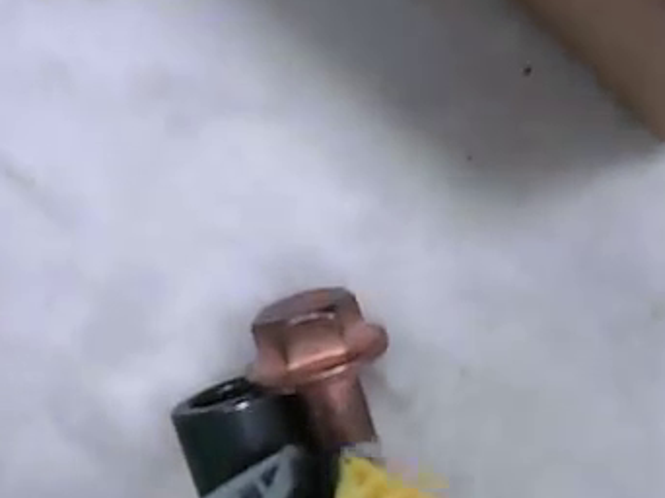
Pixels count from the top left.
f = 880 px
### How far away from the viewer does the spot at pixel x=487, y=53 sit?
12.5cm

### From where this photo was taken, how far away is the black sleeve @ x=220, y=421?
11.7cm

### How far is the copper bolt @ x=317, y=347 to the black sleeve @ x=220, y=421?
1.7cm

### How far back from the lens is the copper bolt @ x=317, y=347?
11.3cm

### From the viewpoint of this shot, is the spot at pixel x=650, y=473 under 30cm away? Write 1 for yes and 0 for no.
1

